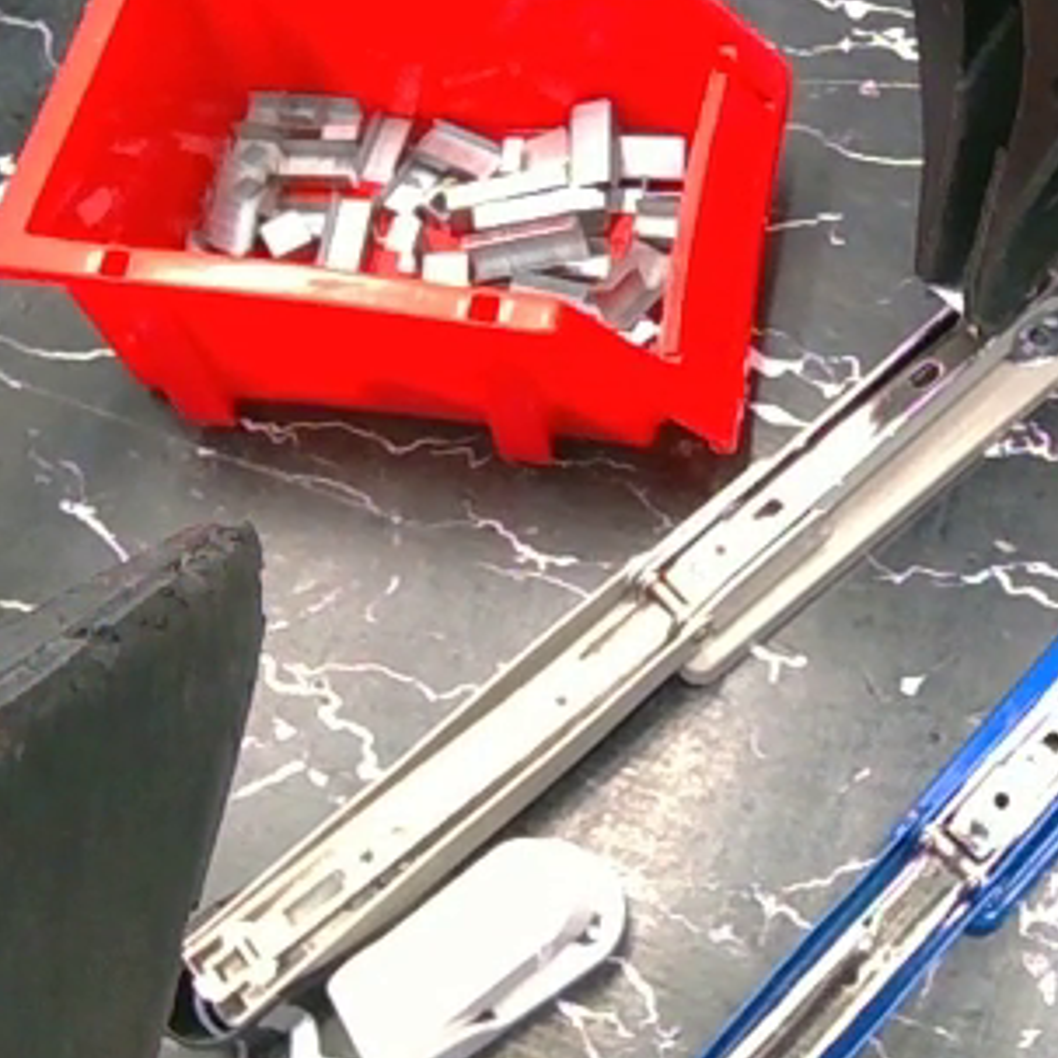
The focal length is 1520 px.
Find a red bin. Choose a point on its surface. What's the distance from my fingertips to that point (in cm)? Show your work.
Where the fingertips would meet: pixel (692, 565), depth ~ 14.9 cm
Red bin: pixel (431, 19), depth ~ 42.1 cm
Ahead = object depth - fingertip depth = 42.1 - 14.9 = 27.2 cm
Right of the fingertips ~ -7.7 cm
Down from the fingertips ~ -12.0 cm
Straight-line distance = sqrt(ahead**2 + right**2 + down**2) = sqrt(27.2**2 + (-7.7)**2 + (-12.0)**2) = 30.7 cm
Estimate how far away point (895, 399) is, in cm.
40.0
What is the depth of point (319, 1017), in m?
0.343
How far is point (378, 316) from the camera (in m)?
0.345
